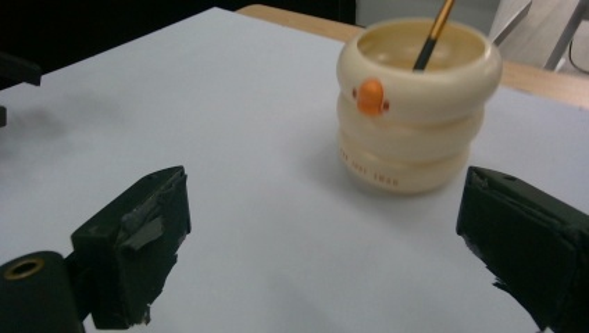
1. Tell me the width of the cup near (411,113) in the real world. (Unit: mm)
91 millimeters.
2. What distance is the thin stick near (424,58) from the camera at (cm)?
21.2 centimeters.
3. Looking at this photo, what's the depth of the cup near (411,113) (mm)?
173 millimeters.
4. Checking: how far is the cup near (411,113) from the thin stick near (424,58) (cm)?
6.4 centimeters.
